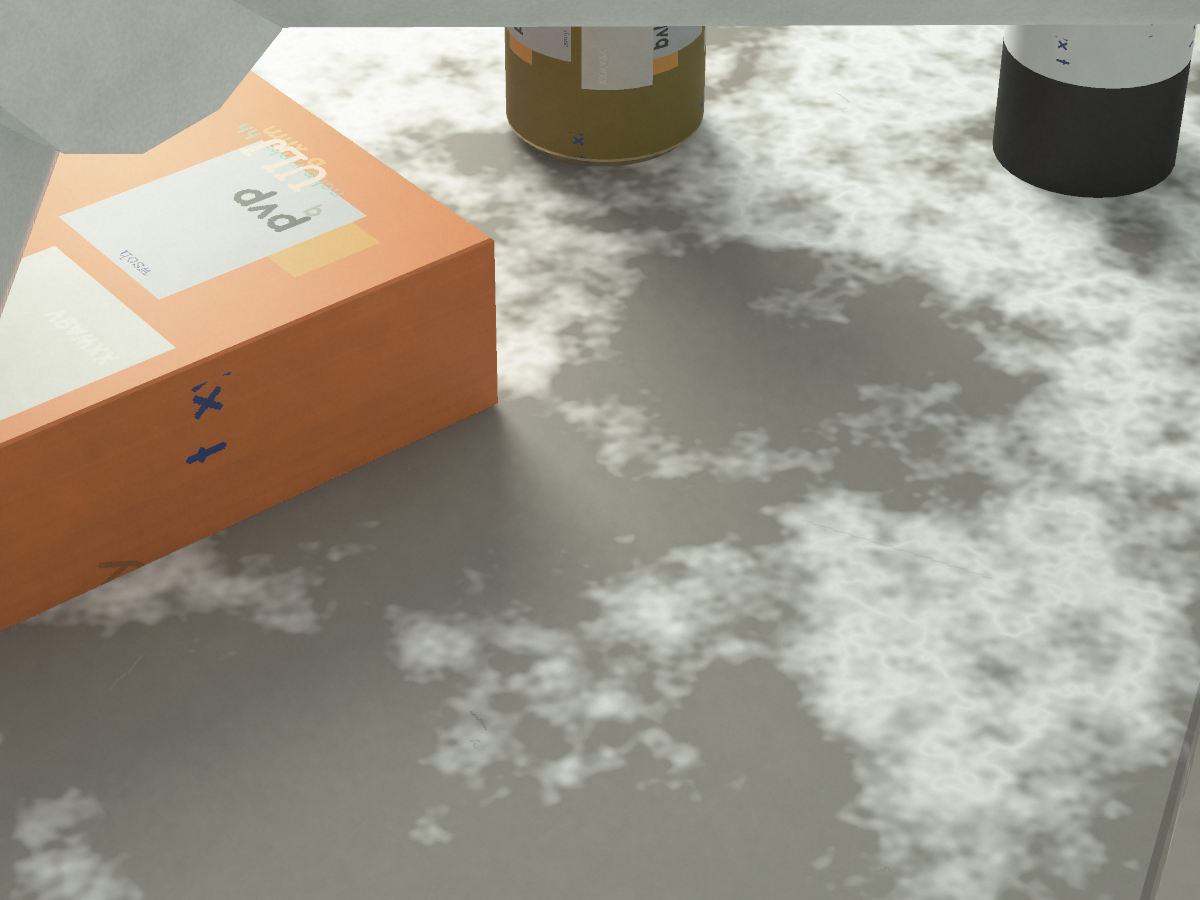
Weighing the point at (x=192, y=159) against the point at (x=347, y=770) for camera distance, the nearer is the point at (x=347, y=770).
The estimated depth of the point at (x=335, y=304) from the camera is 717 mm.
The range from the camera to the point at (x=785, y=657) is 690 mm.
